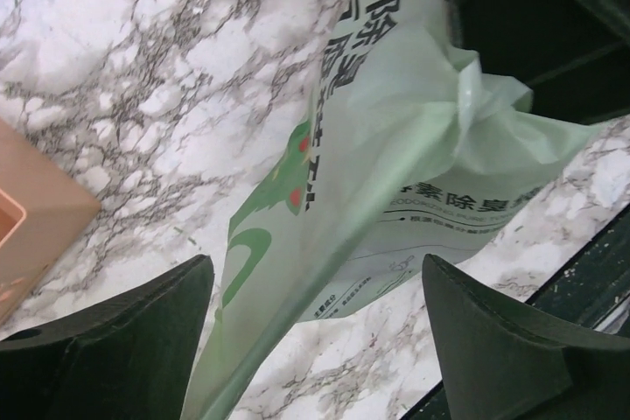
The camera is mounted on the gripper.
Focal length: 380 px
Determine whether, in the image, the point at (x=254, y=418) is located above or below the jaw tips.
below
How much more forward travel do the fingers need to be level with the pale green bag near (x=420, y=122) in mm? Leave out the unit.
12
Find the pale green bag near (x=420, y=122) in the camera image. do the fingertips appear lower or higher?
lower
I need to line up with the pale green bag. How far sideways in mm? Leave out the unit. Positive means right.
33
